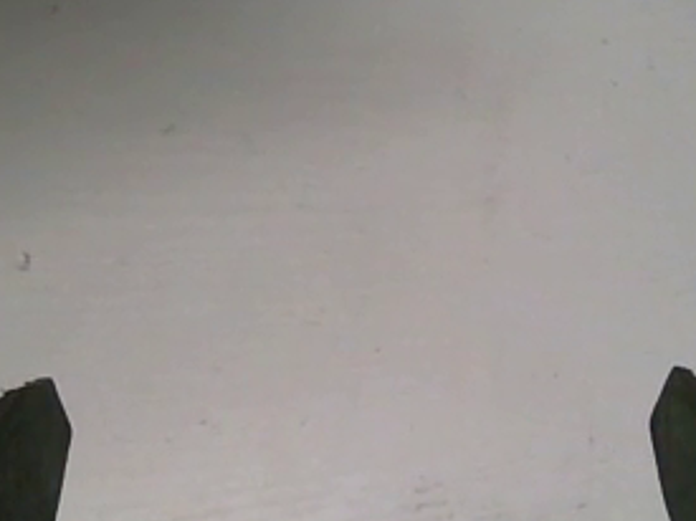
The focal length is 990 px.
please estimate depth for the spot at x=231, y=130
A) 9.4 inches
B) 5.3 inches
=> A) 9.4 inches
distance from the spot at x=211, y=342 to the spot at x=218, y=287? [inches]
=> 0.5 inches
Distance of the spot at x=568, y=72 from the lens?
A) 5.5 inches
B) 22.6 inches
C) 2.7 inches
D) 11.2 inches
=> D) 11.2 inches
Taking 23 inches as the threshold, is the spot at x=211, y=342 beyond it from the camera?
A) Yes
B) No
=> B) No
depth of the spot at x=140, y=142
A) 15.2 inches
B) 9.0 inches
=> B) 9.0 inches
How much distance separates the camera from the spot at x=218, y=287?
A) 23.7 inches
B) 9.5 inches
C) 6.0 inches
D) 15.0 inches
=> B) 9.5 inches
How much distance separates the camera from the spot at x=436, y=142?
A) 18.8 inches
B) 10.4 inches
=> B) 10.4 inches
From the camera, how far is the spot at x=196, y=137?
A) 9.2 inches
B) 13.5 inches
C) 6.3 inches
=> A) 9.2 inches
